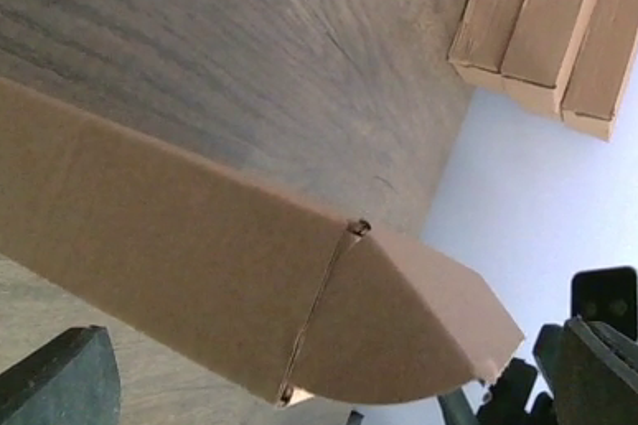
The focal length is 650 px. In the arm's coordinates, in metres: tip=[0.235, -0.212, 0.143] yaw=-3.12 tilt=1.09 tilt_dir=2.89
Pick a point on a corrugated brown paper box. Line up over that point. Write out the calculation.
Corrugated brown paper box: at (290, 297)
Going straight down, the gripper lands at: (267, 328)
Offset right in the picture ~ 0.005 m
Offset up in the picture ~ 0.002 m
Picture right, in the arm's axes = (cos(yaw), sin(yaw)) = (cos(-3.12), sin(-3.12)) = (-1.000, -0.022)
Picture up, in the arm's axes = (-sin(yaw), cos(yaw)) = (0.022, -1.000)
Move = offset right * picture right + offset up * picture up = 0.005 * (-1.000, -0.022) + 0.002 * (0.022, -1.000) = (-0.005, -0.002) m
New position = tip + move = (0.235, -0.212) + (-0.005, -0.002) = (0.230, -0.214) m
Length of the move = sqrt((-0.005)**2 + (-0.002)**2) = 0.005 m
Lined up before the move (within 0.02 m)? 0.005 < 0.02, so yes
